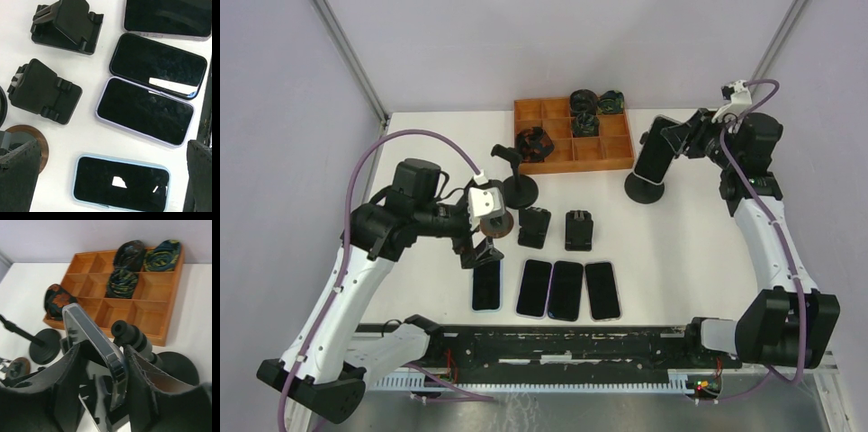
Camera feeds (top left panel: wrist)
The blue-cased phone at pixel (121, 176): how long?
Roughly 0.145 meters.
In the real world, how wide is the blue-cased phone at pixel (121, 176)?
About 0.069 meters.
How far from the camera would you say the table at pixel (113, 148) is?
It's roughly 0.409 meters from the lens.
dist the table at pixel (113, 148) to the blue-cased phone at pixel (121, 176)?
About 0.046 meters, straight-line.
